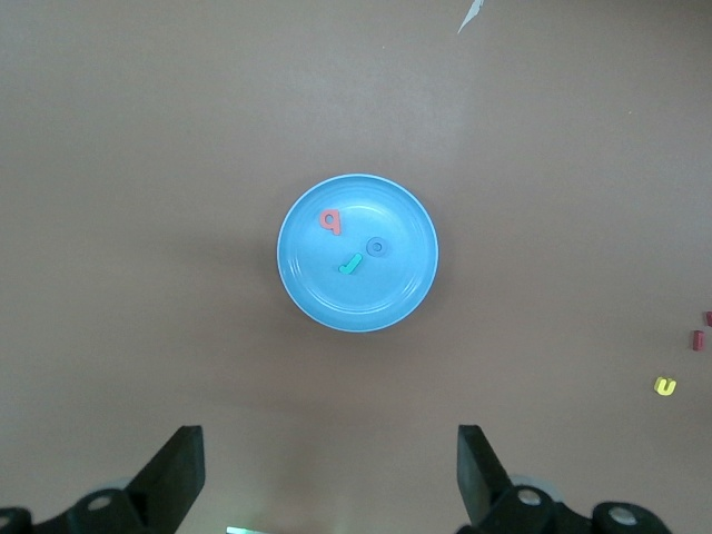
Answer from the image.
For the fingertips to be even with the blue plate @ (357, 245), the arm must advance 39.1 centimetres.
Relative to where the gripper currently aims, the blue plate lies 0.7 centimetres to the right and 6.2 centimetres up.
